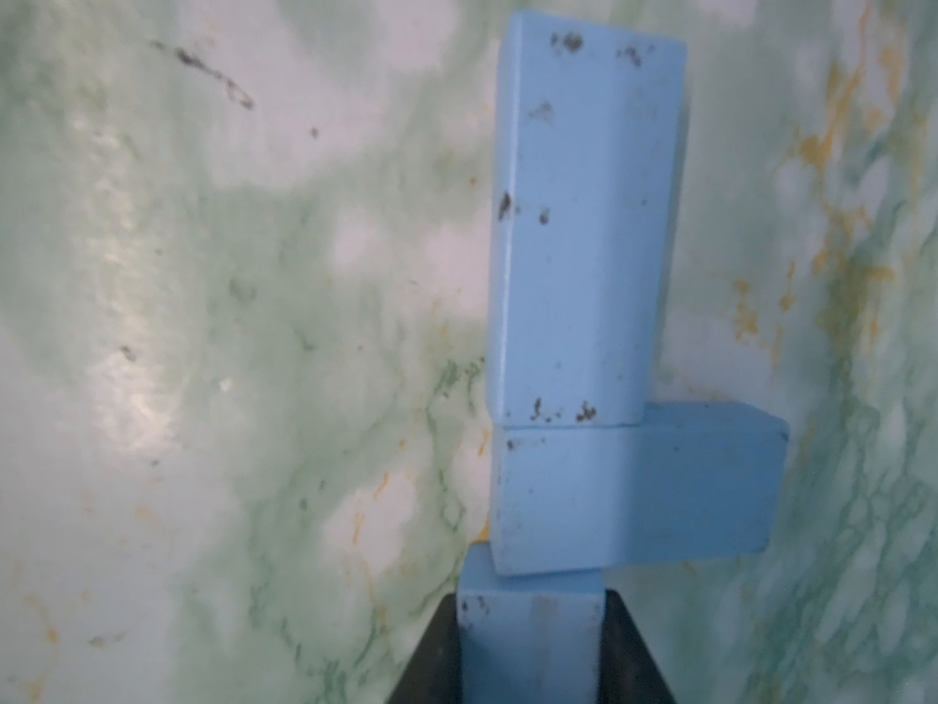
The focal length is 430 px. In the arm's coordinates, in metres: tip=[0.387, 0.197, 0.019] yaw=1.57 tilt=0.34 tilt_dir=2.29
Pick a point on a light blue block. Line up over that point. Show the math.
Light blue block: at (530, 662)
Spot straight below the gripper: (515, 618)
Gap right in the image ~ 0.000 m
Gap up in the image ~ 0.000 m
Image right, in the arm's axes = (cos(yaw), sin(yaw)) = (cos(1.57), sin(1.57)) = (0.001, 1.000)
Image up, in the arm's axes = (-sin(yaw), cos(yaw)) = (-1.000, 0.001)
Move = gap right * image right + gap up * image up = 0.000 * (0.001, 1.000) + 0.000 * (-1.000, 0.001) = (0.000, 0.000) m
Target = tip + move = (0.387, 0.197) + (0.000, 0.000) = (0.387, 0.197) m
Distance to move = sqrt(0.000**2 + 0.000**2) = 0.000 m
Lined up before the move (within 0.02 m)? 0.000 < 0.02, so yes
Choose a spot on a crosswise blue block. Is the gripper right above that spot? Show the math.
Crosswise blue block: at (640, 489)
Spot straight below the gripper: (515, 618)
Gap right in the image ~ 0.024 m
Gap up in the image ~ 0.030 m
Image right, in the arm's axes = (cos(yaw), sin(yaw)) = (cos(1.57), sin(1.57)) = (0.001, 1.000)
Image up, in the arm's axes = (-sin(yaw), cos(yaw)) = (-1.000, 0.001)
Move = gap right * image right + gap up * image up = 0.024 * (0.001, 1.000) + 0.030 * (-1.000, 0.001) = (-0.030, 0.024) m
Target = tip + move = (0.387, 0.197) + (-0.030, 0.024) = (0.357, 0.221) m
Distance to move = sqrt((-0.030)**2 + 0.024**2) = 0.038 m
Lined up (within 0.02 m)? 0.038 >= 0.02, so no
